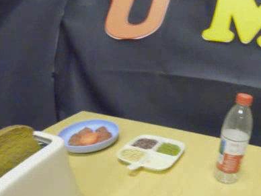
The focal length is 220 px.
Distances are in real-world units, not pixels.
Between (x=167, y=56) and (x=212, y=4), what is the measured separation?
28.7 centimetres

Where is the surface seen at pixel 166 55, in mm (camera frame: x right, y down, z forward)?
(125, -188, 836)

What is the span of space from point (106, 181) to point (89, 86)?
2.129 feet

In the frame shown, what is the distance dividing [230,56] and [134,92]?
1.363 feet

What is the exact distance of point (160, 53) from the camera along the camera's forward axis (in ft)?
2.78

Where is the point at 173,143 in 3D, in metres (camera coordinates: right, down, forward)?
(0.131, 0.157, 0.628)

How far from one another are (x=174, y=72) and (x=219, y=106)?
228 millimetres

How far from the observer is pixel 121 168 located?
1.760 ft

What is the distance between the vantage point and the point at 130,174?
1.658ft

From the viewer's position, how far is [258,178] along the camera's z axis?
1.336ft

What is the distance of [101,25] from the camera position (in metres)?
0.98

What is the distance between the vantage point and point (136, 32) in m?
0.90

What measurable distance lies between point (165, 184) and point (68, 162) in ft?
0.77

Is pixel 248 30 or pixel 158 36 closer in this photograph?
pixel 248 30

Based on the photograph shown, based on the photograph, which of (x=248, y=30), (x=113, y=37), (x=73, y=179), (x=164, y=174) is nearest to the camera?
(x=73, y=179)

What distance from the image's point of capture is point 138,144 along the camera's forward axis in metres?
0.64

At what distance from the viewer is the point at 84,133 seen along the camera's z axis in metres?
0.72

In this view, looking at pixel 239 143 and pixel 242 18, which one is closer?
pixel 239 143

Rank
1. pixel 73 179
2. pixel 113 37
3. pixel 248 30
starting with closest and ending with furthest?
pixel 73 179 → pixel 248 30 → pixel 113 37

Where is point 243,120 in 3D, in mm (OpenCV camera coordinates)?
(217, 46, 377)

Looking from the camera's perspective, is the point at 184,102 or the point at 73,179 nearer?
the point at 73,179

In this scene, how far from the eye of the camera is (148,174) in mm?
498

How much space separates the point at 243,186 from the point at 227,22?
64.4cm
